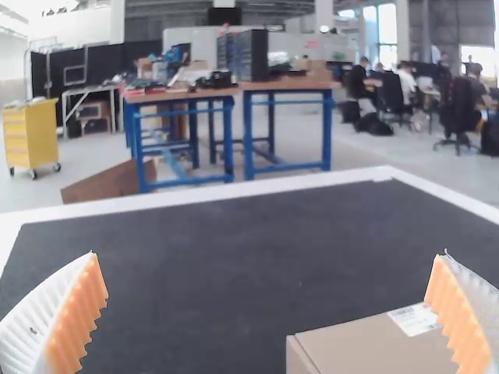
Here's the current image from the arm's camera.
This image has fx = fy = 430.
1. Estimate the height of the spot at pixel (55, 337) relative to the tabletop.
24.2 centimeters
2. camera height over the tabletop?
30.1 centimeters
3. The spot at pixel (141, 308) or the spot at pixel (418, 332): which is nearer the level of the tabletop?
The spot at pixel (141, 308)
